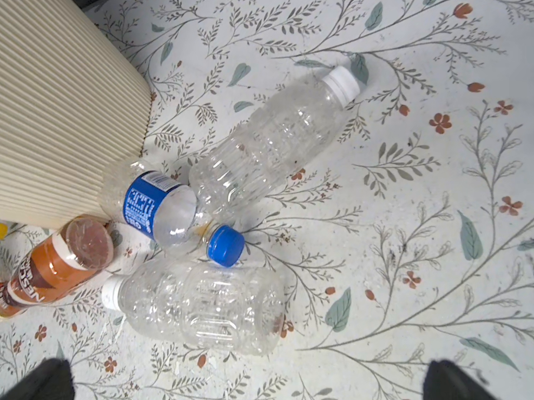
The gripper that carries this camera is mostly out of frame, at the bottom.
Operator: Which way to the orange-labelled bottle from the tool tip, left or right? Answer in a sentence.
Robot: Pretty sure it's left.
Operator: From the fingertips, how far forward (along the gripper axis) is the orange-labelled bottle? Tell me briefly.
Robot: Approx. 0.210m.
